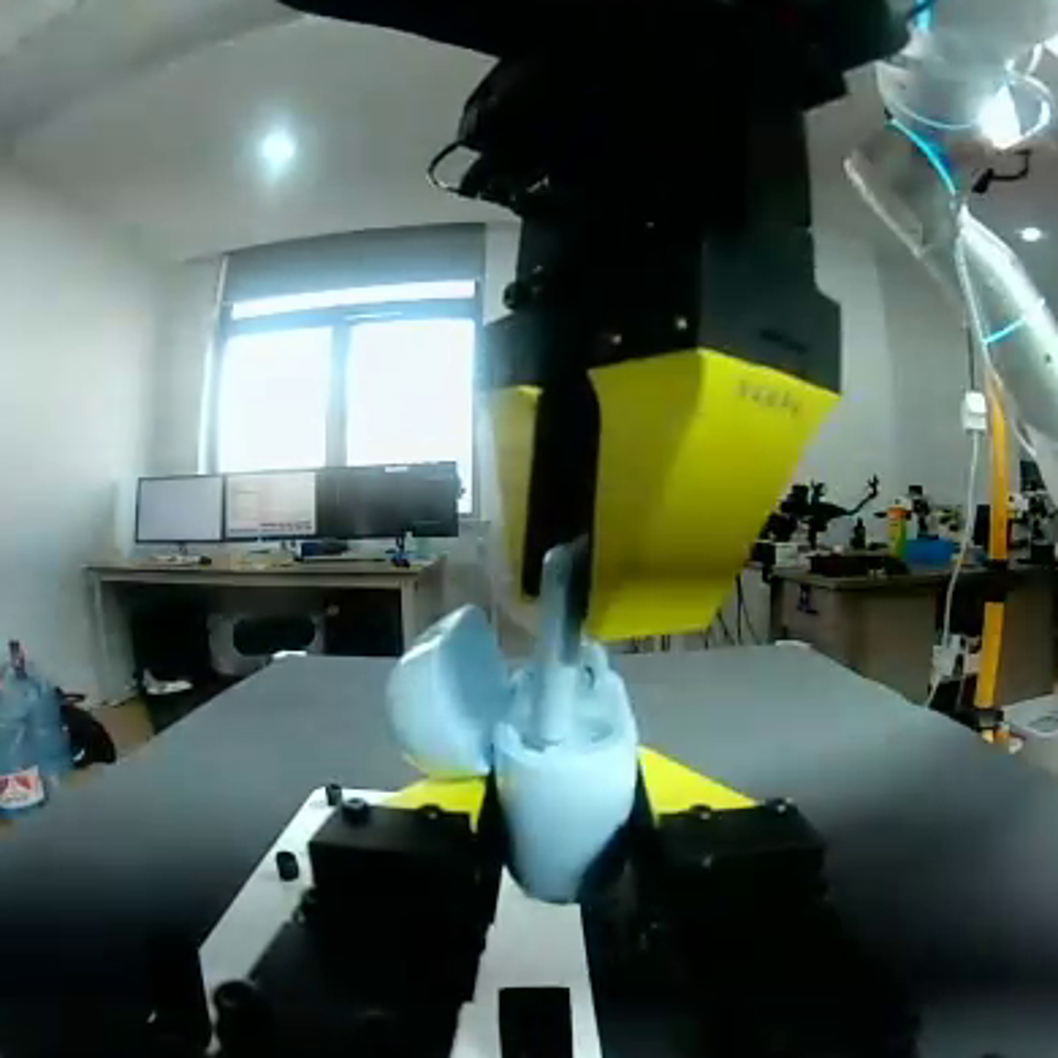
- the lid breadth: 2.0 centimeters
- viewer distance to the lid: 8.8 centimeters
